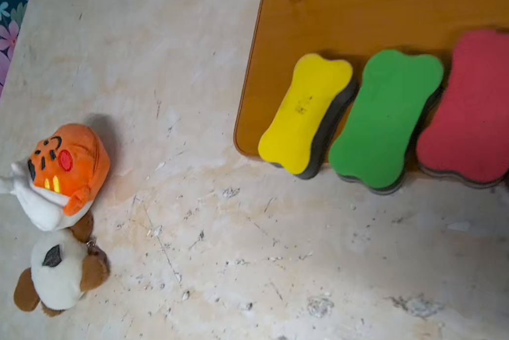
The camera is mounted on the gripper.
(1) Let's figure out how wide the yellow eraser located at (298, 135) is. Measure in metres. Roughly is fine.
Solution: About 0.04 m, judging by the image.
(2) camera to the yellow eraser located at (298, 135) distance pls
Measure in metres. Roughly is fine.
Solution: The camera is 0.20 m from the yellow eraser located at (298, 135).
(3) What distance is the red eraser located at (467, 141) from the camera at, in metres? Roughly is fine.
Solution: Its depth is about 0.16 m.
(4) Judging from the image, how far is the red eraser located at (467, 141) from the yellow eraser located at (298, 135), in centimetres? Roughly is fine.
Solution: About 8 cm apart.
